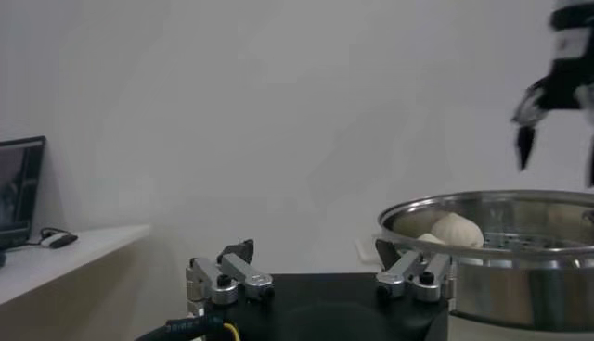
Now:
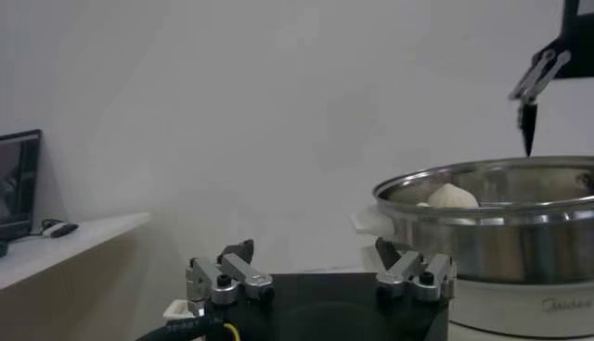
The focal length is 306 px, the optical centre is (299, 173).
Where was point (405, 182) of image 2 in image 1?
[410, 208]
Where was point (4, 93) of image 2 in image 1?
[11, 98]
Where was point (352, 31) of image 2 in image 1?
[361, 53]
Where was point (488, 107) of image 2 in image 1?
[493, 134]
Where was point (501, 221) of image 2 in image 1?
[510, 263]
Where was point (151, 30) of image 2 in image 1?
[162, 43]
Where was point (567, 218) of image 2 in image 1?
[578, 265]
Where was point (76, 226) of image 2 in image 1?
[76, 237]
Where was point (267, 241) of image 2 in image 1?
[267, 258]
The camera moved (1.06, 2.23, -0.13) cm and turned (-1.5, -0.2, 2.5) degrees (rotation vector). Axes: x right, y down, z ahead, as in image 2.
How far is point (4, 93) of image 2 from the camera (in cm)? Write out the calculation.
In image 1: (11, 98)
Lens distortion: small
With the camera's turn undone = (11, 98) rotated by (1.5, 0.2, -2.5) degrees = (8, 102)
Parallax in y = 102 - 93 = 9 px, too small to triangulate
Depth by eye ≈ 66.6 cm
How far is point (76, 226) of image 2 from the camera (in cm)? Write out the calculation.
In image 1: (76, 237)
Lens distortion: small
With the camera's turn undone = (76, 237) rotated by (1.5, 0.2, -2.5) degrees = (82, 238)
Parallax in y = 238 - 226 = 12 px
Pixels from centre = 238 - 173 = 65 px
Depth = (focal length × move down - pixels from centre × move ahead) / parallax = (306 × 2.23 - 65 × (-0.13)) / 12 = (682.38 - (-8.45)) / 12 = 690.83 / 12 = 57.6 cm
